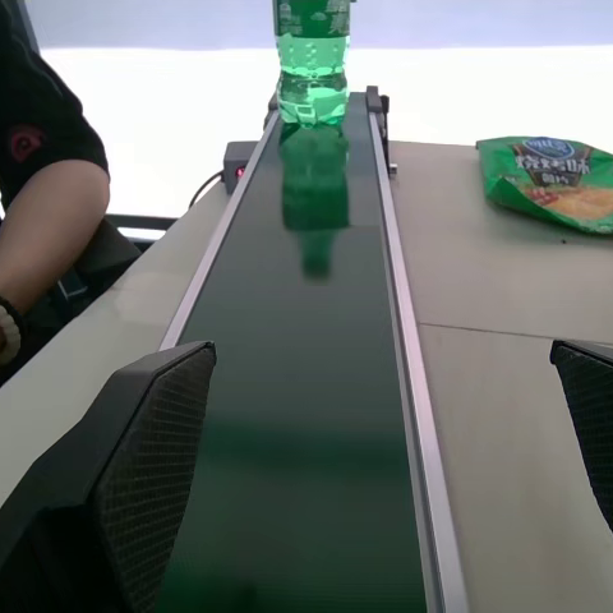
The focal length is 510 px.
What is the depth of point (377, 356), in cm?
18.3
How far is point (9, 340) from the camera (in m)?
0.406
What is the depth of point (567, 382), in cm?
9.8
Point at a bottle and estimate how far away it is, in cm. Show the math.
Position in the image: (310, 26)
Edges: (281, 63), (344, 63)
Apparent span = 344 − 281 = 63 px
Actual span ≈ 5.3 cm
Depth = focal length × actual span ÷ apparent span = 510 × 5.3 ÷ 63 = 42.9 cm
